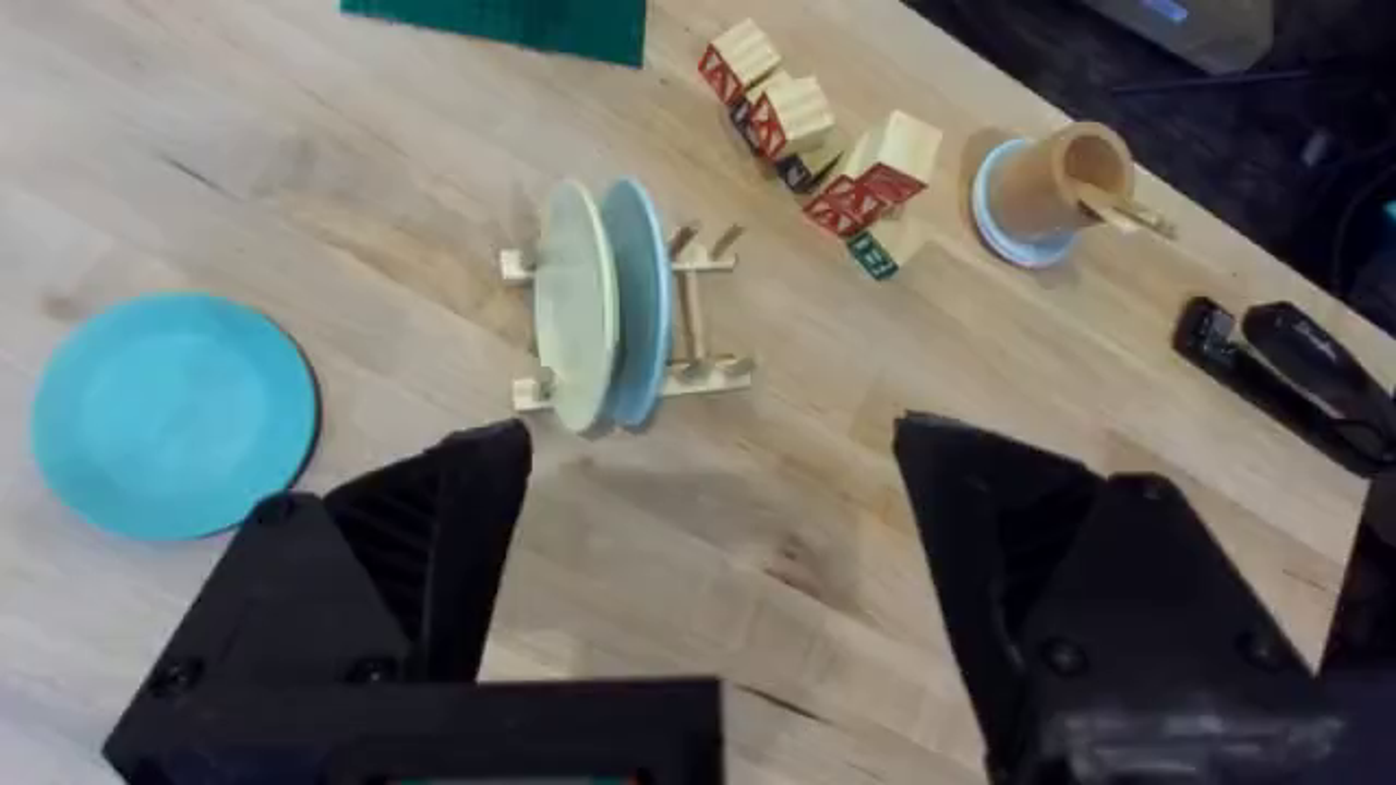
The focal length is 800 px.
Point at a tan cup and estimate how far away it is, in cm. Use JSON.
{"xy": [1039, 210], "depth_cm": 45.7}
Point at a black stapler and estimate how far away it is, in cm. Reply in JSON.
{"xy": [1292, 369], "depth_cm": 50.1}
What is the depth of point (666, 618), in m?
0.42
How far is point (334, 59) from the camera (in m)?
0.41
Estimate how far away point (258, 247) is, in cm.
39.2
